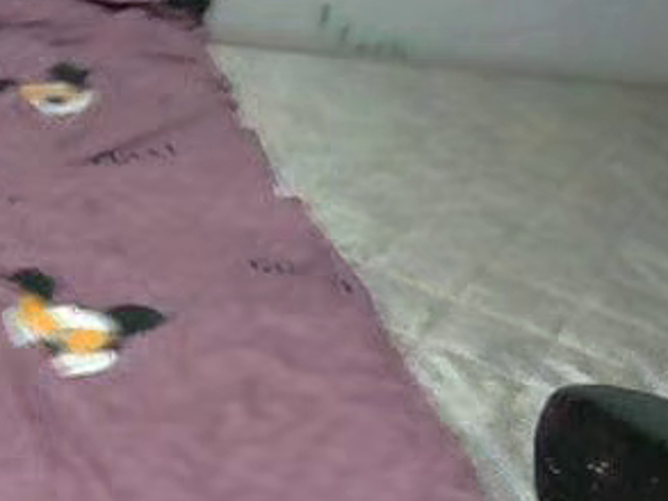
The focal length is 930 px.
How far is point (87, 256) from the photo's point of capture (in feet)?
2.48

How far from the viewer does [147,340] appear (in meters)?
0.67

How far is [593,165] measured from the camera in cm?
132.9

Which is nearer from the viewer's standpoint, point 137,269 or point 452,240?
point 137,269

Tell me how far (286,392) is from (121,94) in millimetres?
520

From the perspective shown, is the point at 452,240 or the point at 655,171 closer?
the point at 452,240

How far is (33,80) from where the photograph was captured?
102.3cm

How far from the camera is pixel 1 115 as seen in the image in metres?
0.93

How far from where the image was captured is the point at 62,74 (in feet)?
3.46

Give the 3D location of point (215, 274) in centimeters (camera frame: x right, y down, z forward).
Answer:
(-10.0, 2.1, 77.6)

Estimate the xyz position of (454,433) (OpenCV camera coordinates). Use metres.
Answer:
(0.089, 0.138, 0.708)

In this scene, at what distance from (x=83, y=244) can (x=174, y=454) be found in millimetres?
263

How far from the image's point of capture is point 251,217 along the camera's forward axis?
0.87m

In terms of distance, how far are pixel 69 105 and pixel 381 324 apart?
43.8cm

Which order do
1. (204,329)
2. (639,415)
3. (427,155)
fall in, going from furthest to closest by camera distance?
1. (427,155)
2. (204,329)
3. (639,415)

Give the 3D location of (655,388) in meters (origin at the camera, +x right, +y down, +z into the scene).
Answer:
(0.271, 0.120, 0.835)

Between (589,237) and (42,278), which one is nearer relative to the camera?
(42,278)

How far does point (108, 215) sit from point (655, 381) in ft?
1.64

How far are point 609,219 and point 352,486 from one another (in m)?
0.68

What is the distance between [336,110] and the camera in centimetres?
127.8

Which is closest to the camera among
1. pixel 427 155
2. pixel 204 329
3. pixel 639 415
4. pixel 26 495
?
pixel 639 415

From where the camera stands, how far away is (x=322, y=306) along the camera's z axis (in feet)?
2.54

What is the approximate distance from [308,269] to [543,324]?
0.23 metres
